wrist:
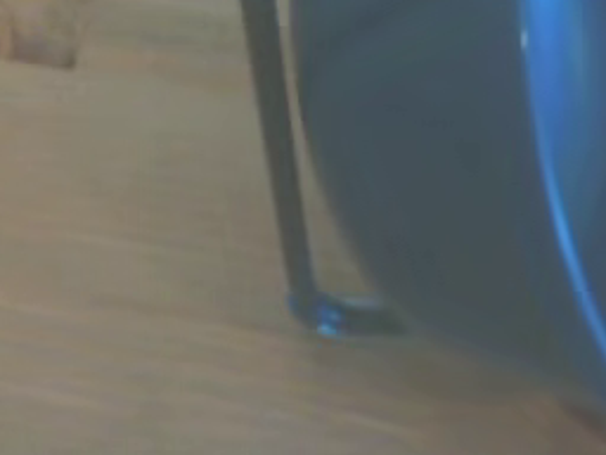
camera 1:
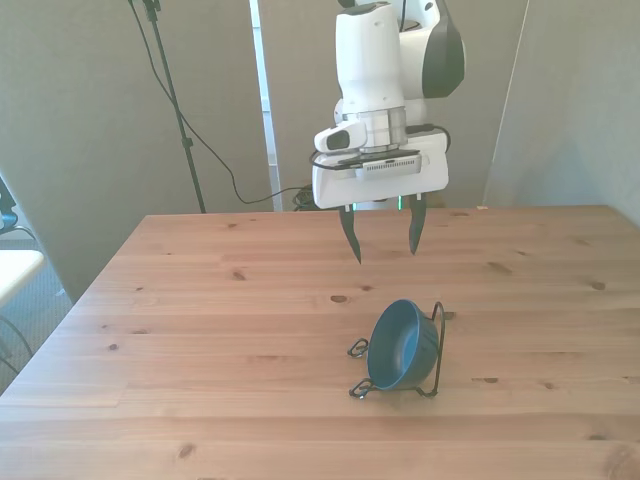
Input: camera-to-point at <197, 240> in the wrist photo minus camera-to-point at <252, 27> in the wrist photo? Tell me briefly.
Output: By about 9.9cm.
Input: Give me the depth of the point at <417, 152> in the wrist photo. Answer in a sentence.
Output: Its depth is about 19.8cm.
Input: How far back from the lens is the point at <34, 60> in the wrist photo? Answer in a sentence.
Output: The point at <34, 60> in the wrist photo sits about 31.1cm away.
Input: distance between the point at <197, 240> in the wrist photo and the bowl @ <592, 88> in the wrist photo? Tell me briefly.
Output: Looks like 8.5cm.
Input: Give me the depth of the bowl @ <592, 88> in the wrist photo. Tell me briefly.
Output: About 28.9cm.
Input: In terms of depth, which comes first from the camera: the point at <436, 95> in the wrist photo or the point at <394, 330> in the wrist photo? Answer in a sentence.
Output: Pretty sure it's the point at <436, 95> in the wrist photo.
